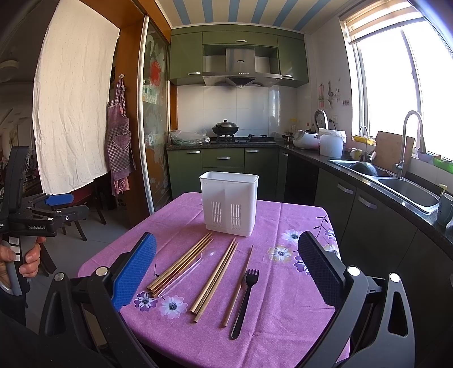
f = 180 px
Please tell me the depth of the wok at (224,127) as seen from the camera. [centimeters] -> The wok at (224,127) sits about 192.9cm away.
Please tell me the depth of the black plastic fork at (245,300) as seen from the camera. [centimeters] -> The black plastic fork at (245,300) sits about 26.4cm away.
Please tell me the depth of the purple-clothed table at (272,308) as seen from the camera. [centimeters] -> The purple-clothed table at (272,308) sits about 24.0cm away.
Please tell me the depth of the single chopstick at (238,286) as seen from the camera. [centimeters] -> The single chopstick at (238,286) sits about 29.5cm away.
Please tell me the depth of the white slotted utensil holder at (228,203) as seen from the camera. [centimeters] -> The white slotted utensil holder at (228,203) sits about 43.1cm away.
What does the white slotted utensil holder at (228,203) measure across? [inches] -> Around 5.6in, I'd say.
